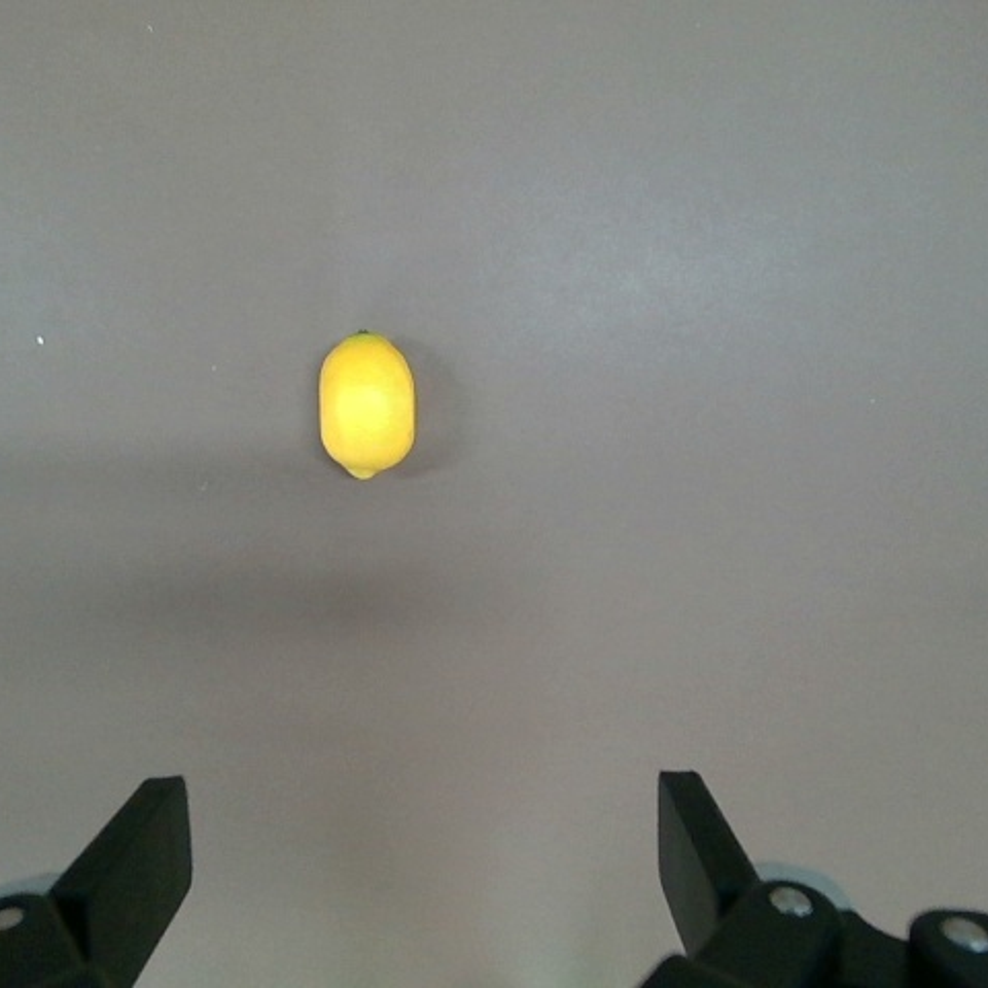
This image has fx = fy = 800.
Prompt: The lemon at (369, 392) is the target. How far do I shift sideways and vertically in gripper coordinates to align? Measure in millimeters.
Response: 50 millimeters left, 86 millimeters up

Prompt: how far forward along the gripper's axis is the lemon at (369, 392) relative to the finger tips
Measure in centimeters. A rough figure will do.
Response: 33 centimeters

